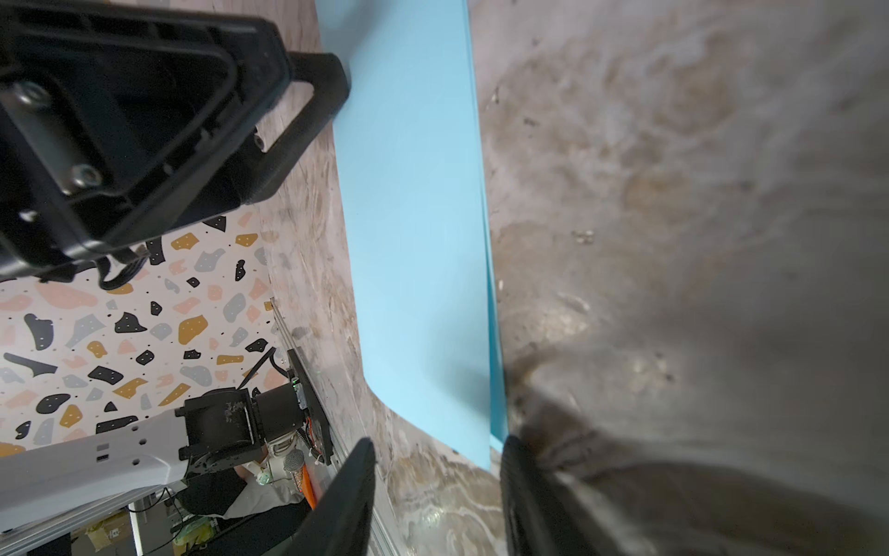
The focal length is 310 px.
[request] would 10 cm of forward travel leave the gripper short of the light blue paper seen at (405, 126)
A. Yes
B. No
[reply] B.
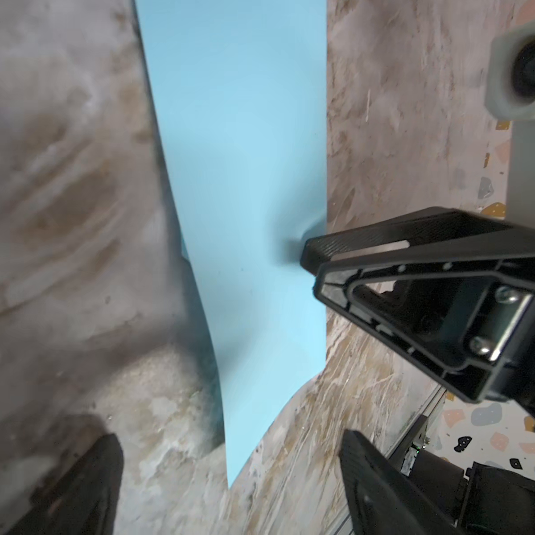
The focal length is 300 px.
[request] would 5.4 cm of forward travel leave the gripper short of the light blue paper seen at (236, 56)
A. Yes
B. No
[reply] A.
